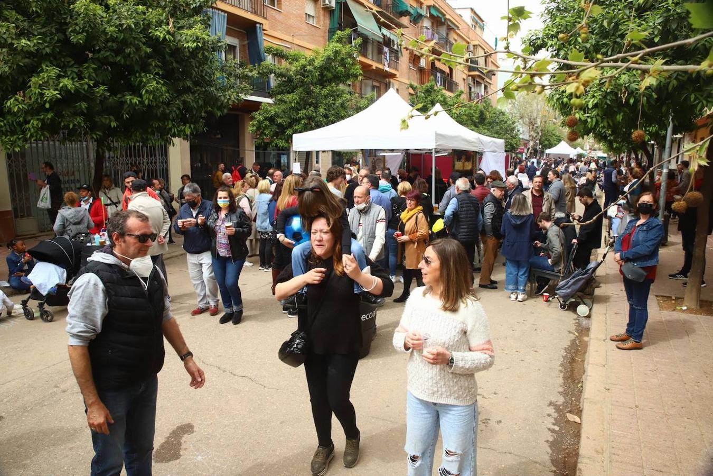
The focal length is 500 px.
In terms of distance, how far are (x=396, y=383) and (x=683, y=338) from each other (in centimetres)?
337

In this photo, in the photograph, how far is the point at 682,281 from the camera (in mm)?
8234

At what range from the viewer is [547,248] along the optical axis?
282 inches

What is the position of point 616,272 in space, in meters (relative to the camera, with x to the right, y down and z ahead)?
(4.63, 0.62, 8.96)

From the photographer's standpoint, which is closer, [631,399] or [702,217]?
[631,399]

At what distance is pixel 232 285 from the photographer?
6.10 metres

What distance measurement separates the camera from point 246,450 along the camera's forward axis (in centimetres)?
351

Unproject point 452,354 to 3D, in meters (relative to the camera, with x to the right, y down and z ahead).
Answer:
(0.45, 0.54, 2.34)

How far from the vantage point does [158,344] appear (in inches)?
105

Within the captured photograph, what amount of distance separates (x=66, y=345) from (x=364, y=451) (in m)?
3.86

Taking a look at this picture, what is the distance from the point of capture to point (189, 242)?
6195 mm

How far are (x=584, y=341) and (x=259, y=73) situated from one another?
13582mm

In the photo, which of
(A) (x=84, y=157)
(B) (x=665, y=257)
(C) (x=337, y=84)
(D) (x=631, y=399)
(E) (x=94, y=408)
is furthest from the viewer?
(C) (x=337, y=84)

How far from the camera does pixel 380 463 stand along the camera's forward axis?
3.32 meters

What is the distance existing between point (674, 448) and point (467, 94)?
44946 mm

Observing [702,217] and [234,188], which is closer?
[702,217]

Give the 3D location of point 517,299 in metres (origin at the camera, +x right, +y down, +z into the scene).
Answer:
(2.33, 0.88, 7.25)

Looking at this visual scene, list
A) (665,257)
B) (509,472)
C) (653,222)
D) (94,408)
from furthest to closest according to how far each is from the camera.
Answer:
(665,257) → (653,222) → (509,472) → (94,408)

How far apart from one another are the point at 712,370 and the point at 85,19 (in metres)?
9.85

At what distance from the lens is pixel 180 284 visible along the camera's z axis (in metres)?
8.24

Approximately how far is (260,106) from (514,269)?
1293 centimetres

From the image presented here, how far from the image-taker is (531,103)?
49.9m
